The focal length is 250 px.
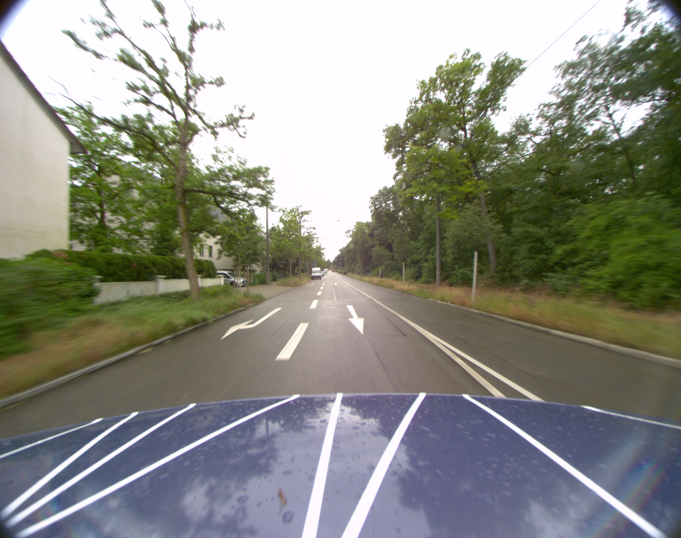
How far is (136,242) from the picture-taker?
1946cm

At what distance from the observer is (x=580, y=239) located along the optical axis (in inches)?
460

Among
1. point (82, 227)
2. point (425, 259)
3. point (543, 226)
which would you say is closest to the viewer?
point (543, 226)

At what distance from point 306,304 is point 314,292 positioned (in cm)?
714

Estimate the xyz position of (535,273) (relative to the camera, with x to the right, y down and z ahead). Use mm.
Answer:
(13956, 318, 17543)

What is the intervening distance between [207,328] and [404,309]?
7416 mm

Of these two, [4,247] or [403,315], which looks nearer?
[403,315]

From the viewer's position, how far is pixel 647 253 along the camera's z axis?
8.65m

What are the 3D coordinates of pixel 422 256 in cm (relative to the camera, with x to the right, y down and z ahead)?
(1157, -178, 3491)

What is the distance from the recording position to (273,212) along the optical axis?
11676 millimetres

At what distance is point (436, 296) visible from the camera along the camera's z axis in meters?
13.4

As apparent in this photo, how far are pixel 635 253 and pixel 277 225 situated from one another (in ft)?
98.1

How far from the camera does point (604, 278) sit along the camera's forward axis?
9.52 meters

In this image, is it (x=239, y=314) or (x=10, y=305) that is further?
(x=239, y=314)

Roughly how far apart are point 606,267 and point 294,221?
1069 inches

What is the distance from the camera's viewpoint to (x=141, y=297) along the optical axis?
11.6 metres

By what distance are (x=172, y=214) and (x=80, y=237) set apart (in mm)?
12768

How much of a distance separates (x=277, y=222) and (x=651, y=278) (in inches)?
1142

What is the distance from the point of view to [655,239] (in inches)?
338

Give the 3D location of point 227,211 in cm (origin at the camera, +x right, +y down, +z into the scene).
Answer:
(-525, -266, 1143)

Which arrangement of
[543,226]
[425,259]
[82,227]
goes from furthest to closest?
[425,259], [82,227], [543,226]

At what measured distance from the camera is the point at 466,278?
2143 centimetres

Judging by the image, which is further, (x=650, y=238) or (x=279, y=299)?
(x=279, y=299)
